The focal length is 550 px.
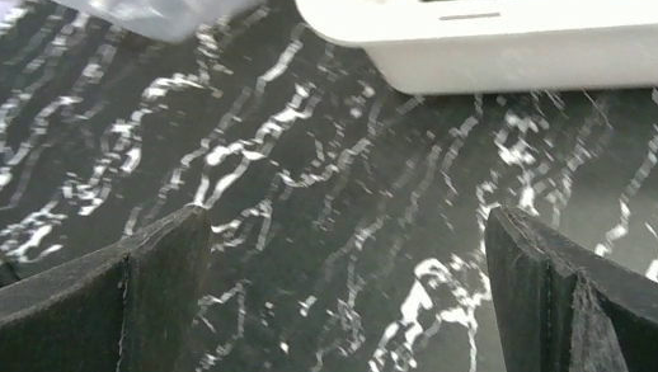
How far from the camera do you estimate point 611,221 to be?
376 millimetres

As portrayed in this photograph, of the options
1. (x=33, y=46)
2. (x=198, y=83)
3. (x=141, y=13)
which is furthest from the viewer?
(x=33, y=46)

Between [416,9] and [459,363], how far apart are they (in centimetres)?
23.9

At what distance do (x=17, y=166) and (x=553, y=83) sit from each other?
20.05 inches

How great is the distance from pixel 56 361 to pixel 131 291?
2.4 cm

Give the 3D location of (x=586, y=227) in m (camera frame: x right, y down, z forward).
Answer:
(0.184, 0.030, 0.381)

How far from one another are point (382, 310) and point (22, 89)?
1.495 feet

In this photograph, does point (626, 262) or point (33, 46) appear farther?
point (33, 46)

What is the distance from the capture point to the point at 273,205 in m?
0.466

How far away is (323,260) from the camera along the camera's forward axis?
43.7 centimetres

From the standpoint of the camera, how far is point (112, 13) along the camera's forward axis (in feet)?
1.096

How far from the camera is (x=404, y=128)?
0.450 m

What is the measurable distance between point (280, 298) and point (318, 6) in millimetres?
225

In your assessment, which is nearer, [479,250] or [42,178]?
[479,250]

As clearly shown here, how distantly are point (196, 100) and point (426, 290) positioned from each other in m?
0.278

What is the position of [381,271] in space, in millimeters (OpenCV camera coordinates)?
(41, 64, 420)

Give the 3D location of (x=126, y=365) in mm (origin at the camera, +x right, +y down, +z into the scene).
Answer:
(-36, 32, 102)

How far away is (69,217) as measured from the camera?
0.529 metres

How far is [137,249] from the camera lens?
111 millimetres

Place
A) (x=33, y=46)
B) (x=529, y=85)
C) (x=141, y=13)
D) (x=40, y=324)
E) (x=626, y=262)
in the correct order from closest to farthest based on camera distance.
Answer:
(x=40, y=324), (x=141, y=13), (x=626, y=262), (x=529, y=85), (x=33, y=46)

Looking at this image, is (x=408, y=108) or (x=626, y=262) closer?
(x=626, y=262)

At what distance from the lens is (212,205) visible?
48.5 cm

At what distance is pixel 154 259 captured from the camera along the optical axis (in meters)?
0.114
